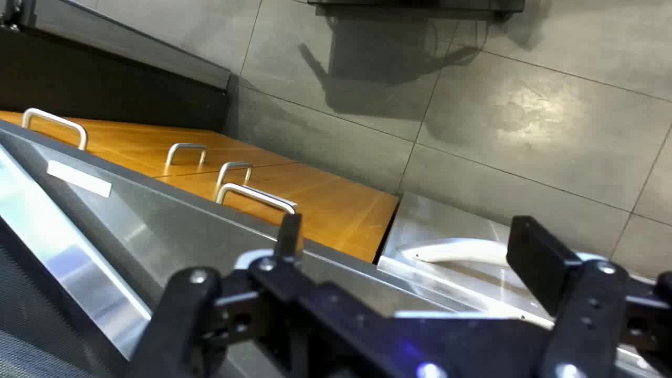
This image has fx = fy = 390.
the surface at column 619, row 317 distance from lens (metres) = 0.088
the surface at column 82, row 33 distance from viewpoint (metres) = 0.740
the surface at column 509, row 60 depth from viewpoint (metres) = 1.094
